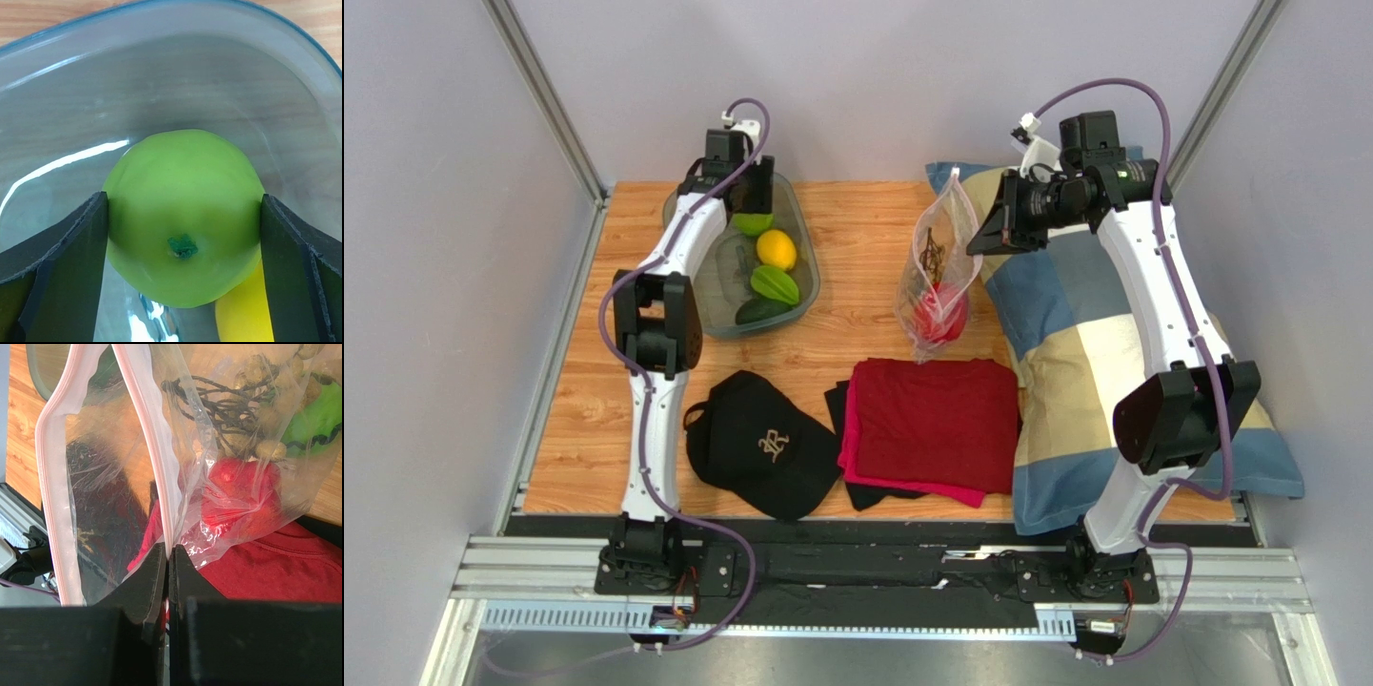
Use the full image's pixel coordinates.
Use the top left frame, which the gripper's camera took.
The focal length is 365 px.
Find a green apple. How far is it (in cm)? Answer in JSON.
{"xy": [185, 214], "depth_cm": 13.0}
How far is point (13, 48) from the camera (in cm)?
14.9
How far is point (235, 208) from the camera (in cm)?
13.4
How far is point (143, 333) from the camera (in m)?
0.23
